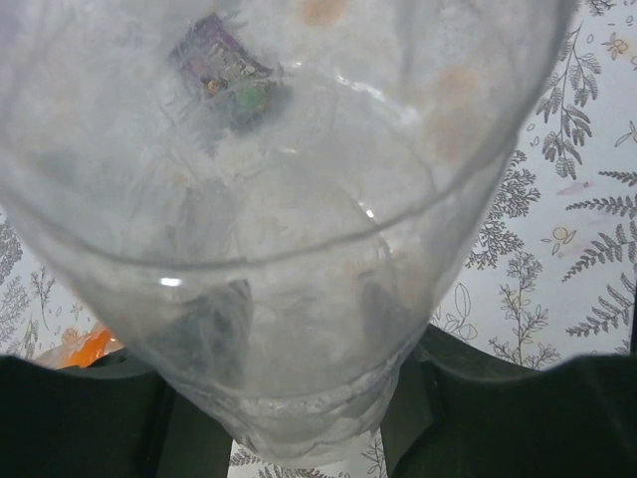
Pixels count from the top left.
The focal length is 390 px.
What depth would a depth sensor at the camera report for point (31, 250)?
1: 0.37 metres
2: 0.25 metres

1

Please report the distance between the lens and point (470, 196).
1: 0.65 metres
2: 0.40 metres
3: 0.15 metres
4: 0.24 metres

4

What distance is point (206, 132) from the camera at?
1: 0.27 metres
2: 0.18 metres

1

